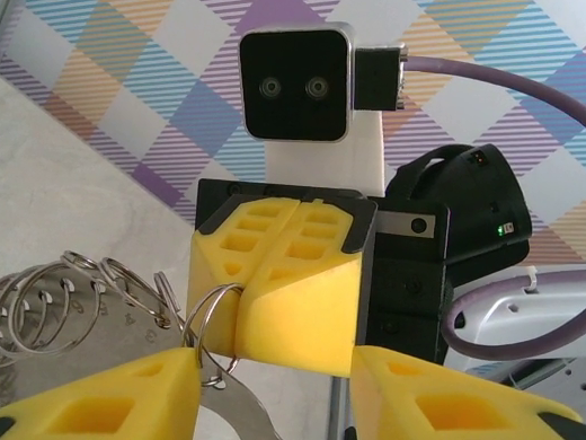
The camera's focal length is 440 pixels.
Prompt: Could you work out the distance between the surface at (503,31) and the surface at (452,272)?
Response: About 16.9 inches, straight-line.

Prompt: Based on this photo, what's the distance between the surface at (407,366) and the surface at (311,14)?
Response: Just about 22.5 inches.

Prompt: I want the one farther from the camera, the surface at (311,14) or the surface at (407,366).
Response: Looks like the surface at (311,14).

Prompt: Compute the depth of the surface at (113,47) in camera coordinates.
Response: 24.7 inches.

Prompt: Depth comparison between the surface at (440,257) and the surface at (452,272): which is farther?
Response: The surface at (452,272), by depth.

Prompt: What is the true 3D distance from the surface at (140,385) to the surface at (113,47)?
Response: Looks like 26.1 inches.

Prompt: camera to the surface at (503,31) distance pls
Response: I'd say 21.7 inches.

